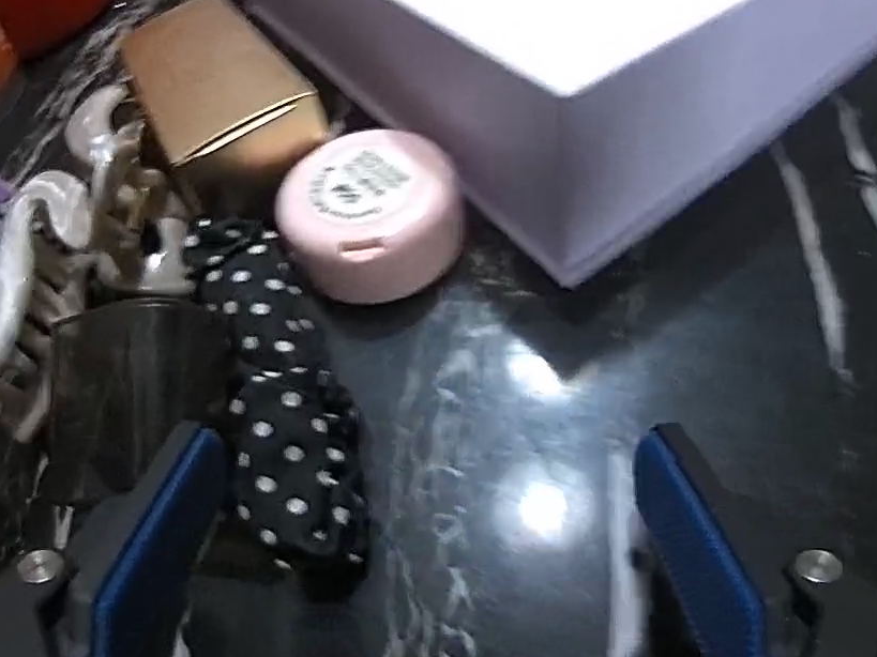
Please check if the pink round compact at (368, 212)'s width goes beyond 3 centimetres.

yes

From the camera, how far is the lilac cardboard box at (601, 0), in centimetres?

About 24.2 centimetres from the camera.

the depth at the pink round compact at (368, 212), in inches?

The depth is 6.3 inches.

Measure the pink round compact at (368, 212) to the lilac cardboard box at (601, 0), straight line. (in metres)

Somewhere around 0.146 metres.

